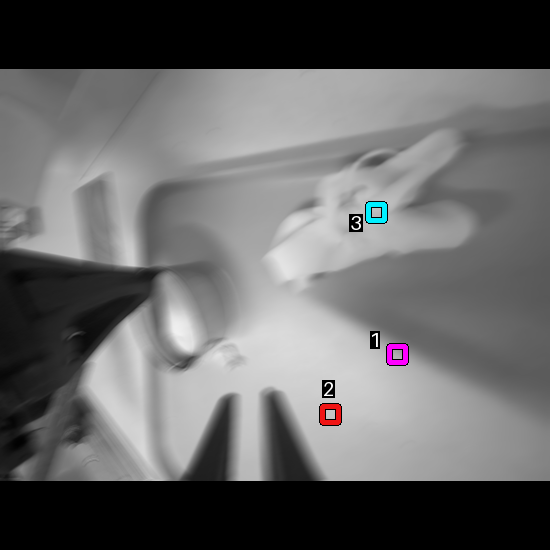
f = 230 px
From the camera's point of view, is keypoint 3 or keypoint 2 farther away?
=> keypoint 2
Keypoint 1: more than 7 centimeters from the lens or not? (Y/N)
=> Y
